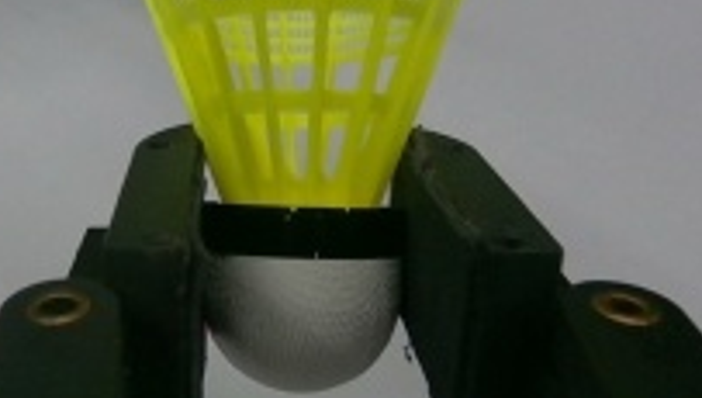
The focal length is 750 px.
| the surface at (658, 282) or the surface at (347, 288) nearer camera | the surface at (347, 288) |
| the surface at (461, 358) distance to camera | 8 centimetres |
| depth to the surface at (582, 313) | 7 centimetres |
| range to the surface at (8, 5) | 26 centimetres |
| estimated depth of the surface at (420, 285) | 9 centimetres |
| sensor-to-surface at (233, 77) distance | 8 centimetres |
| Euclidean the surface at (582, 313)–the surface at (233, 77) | 4 centimetres |
